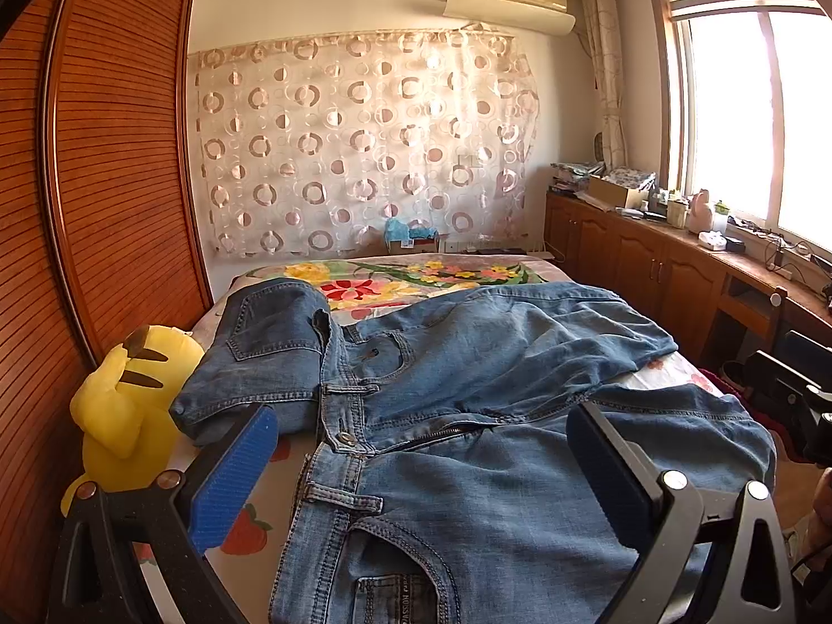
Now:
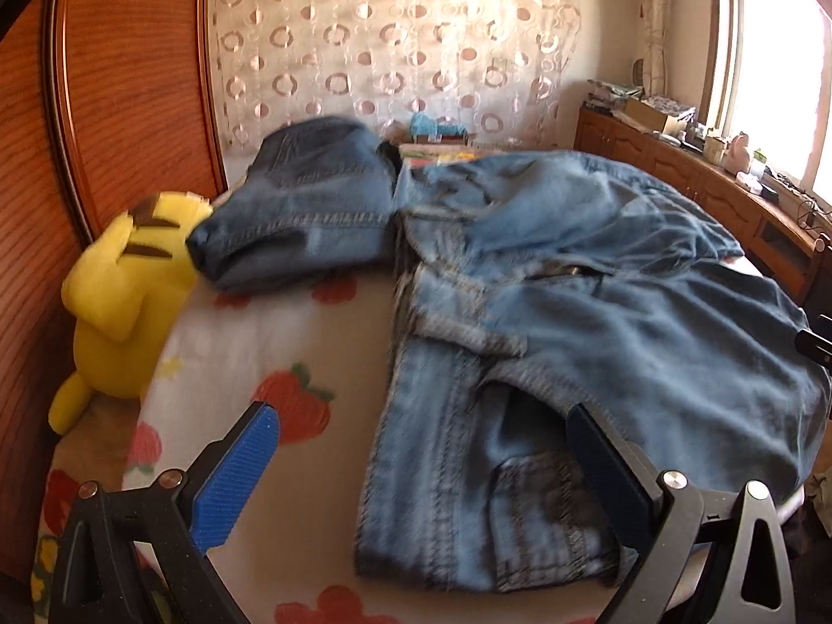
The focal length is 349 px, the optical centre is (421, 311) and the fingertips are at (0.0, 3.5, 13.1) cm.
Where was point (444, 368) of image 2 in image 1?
[325, 519]
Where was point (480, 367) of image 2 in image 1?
[349, 519]
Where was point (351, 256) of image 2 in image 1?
[284, 426]
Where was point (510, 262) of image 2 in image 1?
[406, 424]
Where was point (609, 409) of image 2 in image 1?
[440, 550]
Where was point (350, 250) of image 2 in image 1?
[283, 421]
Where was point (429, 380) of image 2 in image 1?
[314, 527]
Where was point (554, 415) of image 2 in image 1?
[400, 551]
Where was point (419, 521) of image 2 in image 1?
[304, 605]
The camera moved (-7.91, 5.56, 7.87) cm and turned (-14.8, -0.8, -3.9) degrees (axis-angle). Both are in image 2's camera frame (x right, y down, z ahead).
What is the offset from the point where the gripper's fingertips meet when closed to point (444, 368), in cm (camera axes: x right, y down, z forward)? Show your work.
Same point in image 1: (325, 519)
Lens distortion: too large to triangulate
Depth ~ 14.8 cm
Right of the camera = (x - centre x) * depth / focal length = (444 - 421) * 14.8 / 349 = 1.0 cm
Down from the camera = (y - centre y) * depth / focal length = (368 - 311) * 14.8 / 349 = 2.4 cm
Offset = (right, down, depth) - fingertips = (1.0, 2.4, 14.8) - (0.0, 3.5, 13.1) = (1.0, -1.1, 1.7) cm
Between the fingers? no
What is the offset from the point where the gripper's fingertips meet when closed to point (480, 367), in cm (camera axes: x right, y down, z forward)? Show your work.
Same point in image 1: (349, 519)
Lens distortion: too large to triangulate
Depth ~ 15.2 cm
Right of the camera = (x - centre x) * depth / focal length = (480 - 421) * 15.2 / 349 = 2.6 cm
Down from the camera = (y - centre y) * depth / focal length = (367 - 311) * 15.2 / 349 = 2.4 cm
Offset = (right, down, depth) - fingertips = (2.6, 2.4, 15.2) - (0.0, 3.5, 13.1) = (2.6, -1.1, 2.1) cm
Between the fingers? no
